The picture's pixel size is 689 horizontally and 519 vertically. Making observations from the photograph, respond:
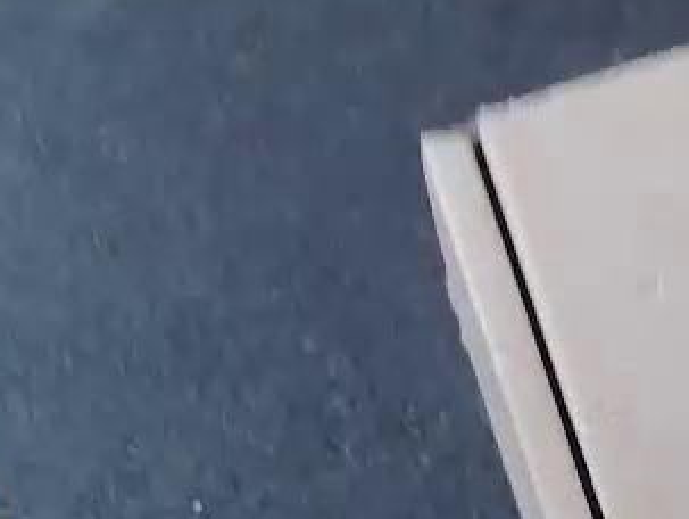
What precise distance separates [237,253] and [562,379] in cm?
12.0

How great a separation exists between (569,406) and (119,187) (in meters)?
0.14

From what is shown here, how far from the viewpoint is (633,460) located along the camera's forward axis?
0.485 ft

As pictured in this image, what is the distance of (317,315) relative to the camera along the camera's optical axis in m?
0.26

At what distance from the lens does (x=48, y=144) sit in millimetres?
275

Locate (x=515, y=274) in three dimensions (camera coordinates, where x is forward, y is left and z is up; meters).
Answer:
(0.157, -0.021, -0.002)

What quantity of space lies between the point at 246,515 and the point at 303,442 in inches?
0.74

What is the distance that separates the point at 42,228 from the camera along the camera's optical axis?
26.9cm

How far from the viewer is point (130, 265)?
0.866ft

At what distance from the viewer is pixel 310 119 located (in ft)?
0.88

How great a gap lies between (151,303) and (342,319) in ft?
0.13

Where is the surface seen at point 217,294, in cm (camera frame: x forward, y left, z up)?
(25.9, 2.7, -0.7)

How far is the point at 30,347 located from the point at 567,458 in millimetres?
147

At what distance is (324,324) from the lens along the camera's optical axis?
0.835 feet

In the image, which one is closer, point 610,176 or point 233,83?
point 610,176

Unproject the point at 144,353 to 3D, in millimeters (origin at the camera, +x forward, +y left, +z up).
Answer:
(258, 42, -19)

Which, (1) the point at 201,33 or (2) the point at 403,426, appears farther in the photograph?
(1) the point at 201,33

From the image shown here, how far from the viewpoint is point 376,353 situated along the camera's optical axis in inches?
9.90

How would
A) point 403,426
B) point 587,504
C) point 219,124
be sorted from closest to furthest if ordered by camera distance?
point 587,504 → point 403,426 → point 219,124

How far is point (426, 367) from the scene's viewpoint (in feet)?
0.82

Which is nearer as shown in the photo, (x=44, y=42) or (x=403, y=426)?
(x=403, y=426)

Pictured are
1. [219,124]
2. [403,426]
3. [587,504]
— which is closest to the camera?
[587,504]
